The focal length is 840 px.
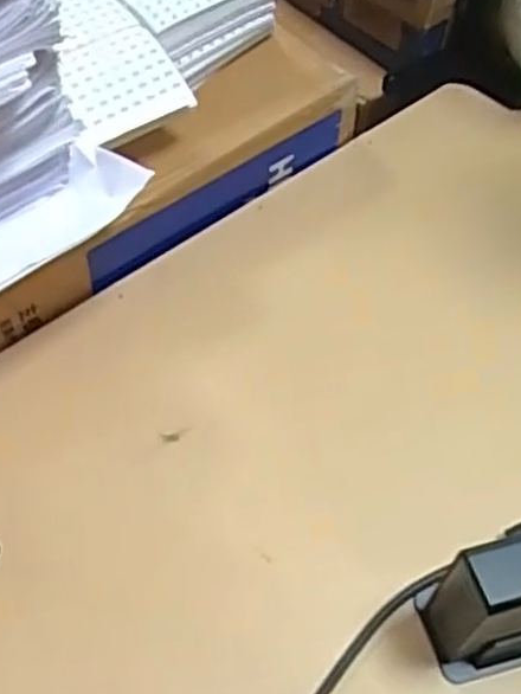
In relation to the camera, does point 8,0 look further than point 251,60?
No

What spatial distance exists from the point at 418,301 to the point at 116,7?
0.365 metres

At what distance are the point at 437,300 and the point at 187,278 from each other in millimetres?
216

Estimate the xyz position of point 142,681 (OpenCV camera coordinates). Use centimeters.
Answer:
(-8.3, 23.0, 59.8)

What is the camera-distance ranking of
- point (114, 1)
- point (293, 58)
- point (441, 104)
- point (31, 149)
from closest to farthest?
1. point (31, 149)
2. point (114, 1)
3. point (293, 58)
4. point (441, 104)

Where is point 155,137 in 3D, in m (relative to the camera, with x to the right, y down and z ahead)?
(-0.089, -0.177, 0.691)

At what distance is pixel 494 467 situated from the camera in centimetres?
66.4

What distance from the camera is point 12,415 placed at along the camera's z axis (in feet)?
2.073

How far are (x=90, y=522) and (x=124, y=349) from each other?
133 millimetres

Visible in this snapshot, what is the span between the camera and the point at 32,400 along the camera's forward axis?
635 mm

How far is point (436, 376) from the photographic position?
69.9 centimetres

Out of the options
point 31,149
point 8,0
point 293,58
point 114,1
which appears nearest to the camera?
point 8,0

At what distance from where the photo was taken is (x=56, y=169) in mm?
602

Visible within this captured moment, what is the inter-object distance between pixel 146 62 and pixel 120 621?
42.6cm

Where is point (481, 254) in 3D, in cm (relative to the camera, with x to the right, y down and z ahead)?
(19.6, -8.5, 77.3)

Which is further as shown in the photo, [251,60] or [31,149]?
[251,60]

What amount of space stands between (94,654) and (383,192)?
0.478m

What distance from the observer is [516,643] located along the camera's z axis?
548 mm

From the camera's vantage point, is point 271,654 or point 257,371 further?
point 257,371

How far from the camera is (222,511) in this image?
0.633m

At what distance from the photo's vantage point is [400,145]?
2.743 feet

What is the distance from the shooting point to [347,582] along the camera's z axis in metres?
0.619

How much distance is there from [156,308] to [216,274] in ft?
0.207
